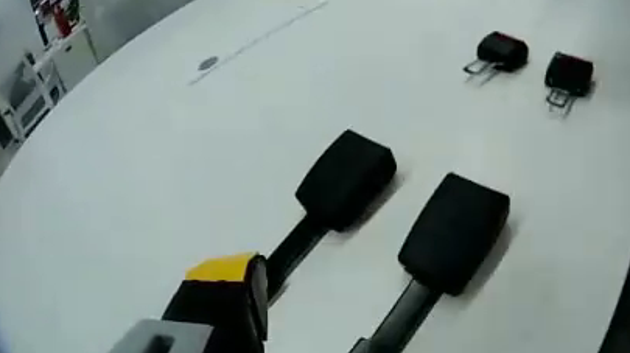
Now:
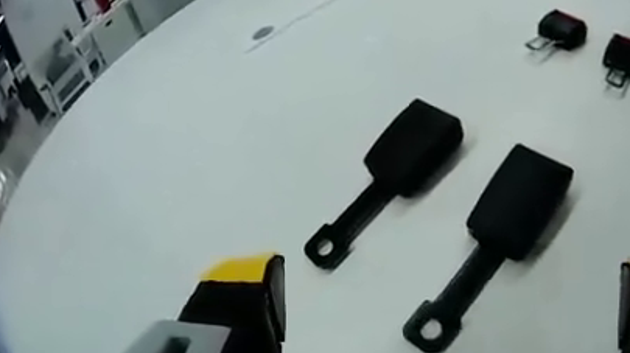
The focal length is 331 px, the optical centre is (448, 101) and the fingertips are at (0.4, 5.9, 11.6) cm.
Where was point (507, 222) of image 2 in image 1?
[442, 255]
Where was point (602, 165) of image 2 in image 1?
[544, 188]
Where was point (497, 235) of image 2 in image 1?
[431, 269]
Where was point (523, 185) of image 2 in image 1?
[456, 216]
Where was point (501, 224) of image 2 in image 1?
[435, 258]
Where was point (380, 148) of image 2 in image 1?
[311, 181]
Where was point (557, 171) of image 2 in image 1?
[492, 199]
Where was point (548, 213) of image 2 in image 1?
[486, 244]
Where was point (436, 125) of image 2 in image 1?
[367, 156]
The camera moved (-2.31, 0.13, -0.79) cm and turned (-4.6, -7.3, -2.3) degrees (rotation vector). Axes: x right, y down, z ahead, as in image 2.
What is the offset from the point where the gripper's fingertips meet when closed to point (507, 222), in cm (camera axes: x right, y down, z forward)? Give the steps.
Match in image 1: (442, 255)
Lens distortion: too large to triangulate
Depth by eye ≈ 20.2 cm
Right of the camera ≈ 3.9 cm
Down from the camera ≈ 7.8 cm
Offset = (right, down, depth) − fingertips = (3.9, 7.8, 20.2) − (0.4, 5.9, 11.6) = (3.5, 1.9, 8.6) cm
If I closed now, would that point be between the fingertips? no
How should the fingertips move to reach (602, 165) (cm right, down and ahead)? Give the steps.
Match in image 1: (544, 188)
Lens distortion: too large to triangulate
Depth by eye ≈ 25.5 cm
Right of the camera ≈ 13.1 cm
Down from the camera ≈ 5.4 cm
Offset = (right, down, depth) − fingertips = (13.1, 5.4, 25.5) − (0.4, 5.9, 11.6) = (12.7, -0.5, 13.9) cm
If I closed now, would that point be between the fingertips? no
